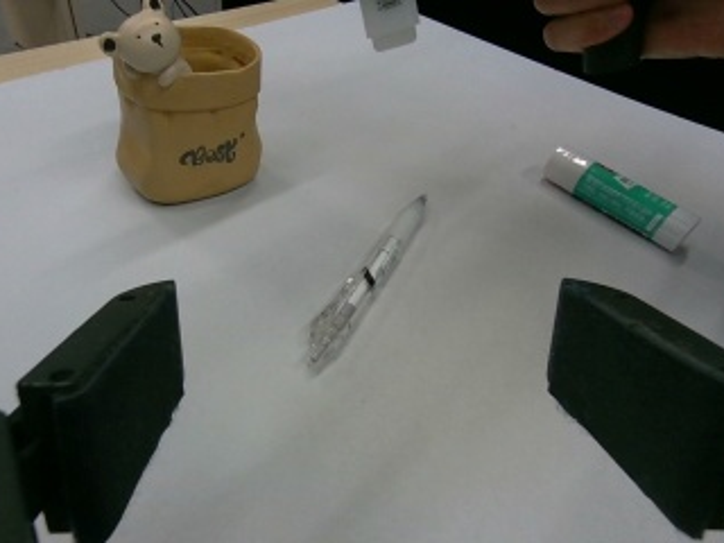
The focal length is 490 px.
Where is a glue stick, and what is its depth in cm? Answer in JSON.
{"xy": [623, 197], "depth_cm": 31.0}
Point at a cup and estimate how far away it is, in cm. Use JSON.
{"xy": [188, 111], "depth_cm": 24.9}
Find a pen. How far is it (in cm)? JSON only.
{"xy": [369, 281], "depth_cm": 25.0}
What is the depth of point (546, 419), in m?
0.213
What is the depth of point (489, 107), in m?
0.430
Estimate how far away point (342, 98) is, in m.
0.410
